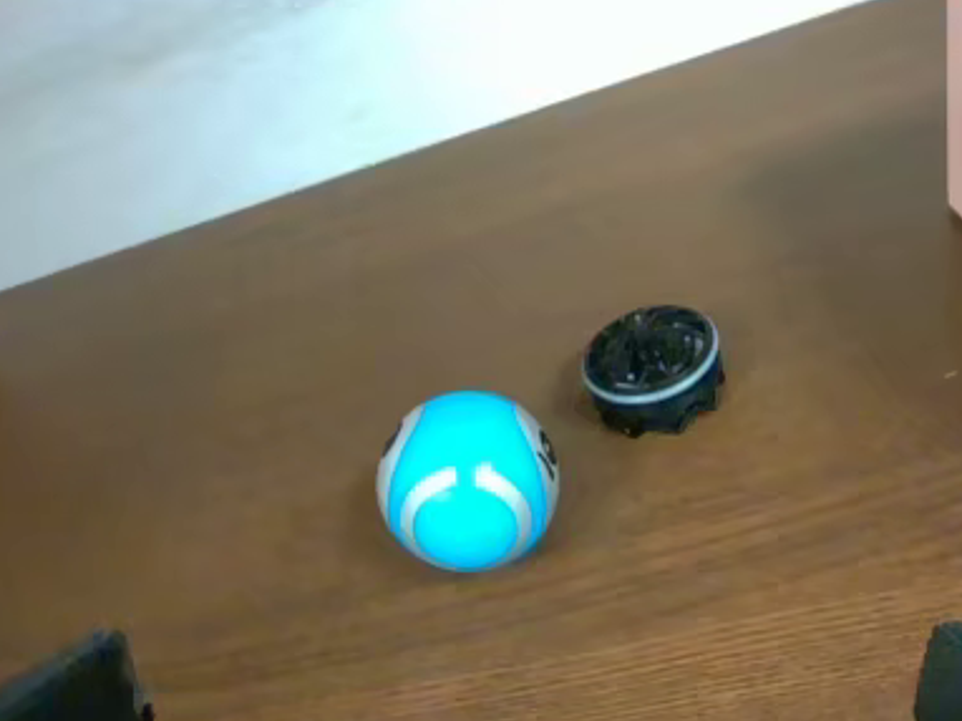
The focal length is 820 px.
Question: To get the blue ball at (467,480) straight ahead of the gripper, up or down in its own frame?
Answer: Down.

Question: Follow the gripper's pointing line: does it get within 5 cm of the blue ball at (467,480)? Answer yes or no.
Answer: No.

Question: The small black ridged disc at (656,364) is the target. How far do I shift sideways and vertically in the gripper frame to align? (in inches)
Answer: Right by 1.7 in; down by 2.2 in.

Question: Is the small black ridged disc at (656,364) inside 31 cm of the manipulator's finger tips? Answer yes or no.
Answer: Yes.

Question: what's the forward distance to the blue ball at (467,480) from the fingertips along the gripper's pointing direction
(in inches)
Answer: 5.5 in.

